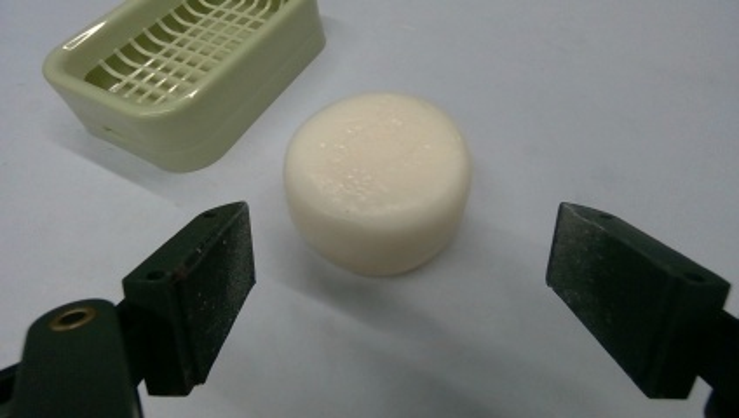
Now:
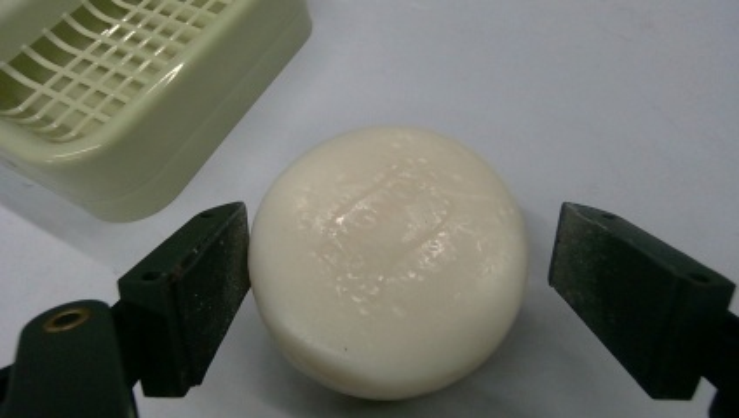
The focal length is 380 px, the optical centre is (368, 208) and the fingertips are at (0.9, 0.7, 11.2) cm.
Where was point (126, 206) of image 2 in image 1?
[187, 157]
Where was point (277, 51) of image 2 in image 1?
[300, 56]
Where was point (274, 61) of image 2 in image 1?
[297, 63]
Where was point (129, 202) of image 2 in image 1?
[190, 154]
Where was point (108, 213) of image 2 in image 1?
[173, 163]
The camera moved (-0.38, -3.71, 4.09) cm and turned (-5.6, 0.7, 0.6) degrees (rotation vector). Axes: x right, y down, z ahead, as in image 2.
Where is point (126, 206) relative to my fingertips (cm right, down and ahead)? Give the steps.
Same point in image 1: (187, 157)
Lens distortion: small
Corrected for the turn = (187, 157) rotated by (5.6, -0.7, -0.6) degrees = (177, 120)
Disparity in y = 120 - 206 = -86 px
Pixels from centre = 120 - 208 = -88 px
Depth = (focal length * move down - pixels from centre * move ahead) / disparity = (380 * (-3.71) - (-88) * 4.09) / (-86) = (-1409.8 - (-359.92)) / (-86) = -1049.88 / (-86) = 12.2 cm
Right of the camera = (x - centre x) * depth / focal length = (126 - 368) * 12.2 / 380 = -7.8 cm
Down from the camera = (y - centre y) * depth / focal length = (206 - 208) * 12.2 / 380 = -0.1 cm
From the fingertips = (right, down, depth) - fingertips = (-7.8, -0.1, 12.2) - (0.9, 0.7, 11.2) = (-8.7, -0.8, 1.0) cm
Would closing now pinch that exact spot? no
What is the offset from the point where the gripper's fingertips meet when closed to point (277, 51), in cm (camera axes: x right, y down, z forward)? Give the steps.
Same point in image 1: (300, 56)
Lens distortion: small
Corrected for the turn = (300, 56) rotated by (5.6, -0.7, -0.6) degrees = (290, 11)
Disparity in y = 11 - 51 = -40 px
Pixels from centre = 11 - 208 = -197 px
Depth = (focal length * move down - pixels from centre * move ahead) / disparity = (380 * (-3.71) - (-197) * 4.09) / (-40) = (-1409.8 - (-805.73)) / (-40) = -604.07 / (-40) = 15.1 cm
Right of the camera = (x - centre x) * depth / focal length = (277 - 368) * 15.1 / 380 = -3.6 cm
Down from the camera = (y - centre y) * depth / focal length = (51 - 208) * 15.1 / 380 = -6.2 cm
From the fingertips = (right, down, depth) - fingertips = (-3.6, -6.2, 15.1) - (0.9, 0.7, 11.2) = (-4.5, -6.9, 3.9) cm
Would closing now pinch that exact spot? no
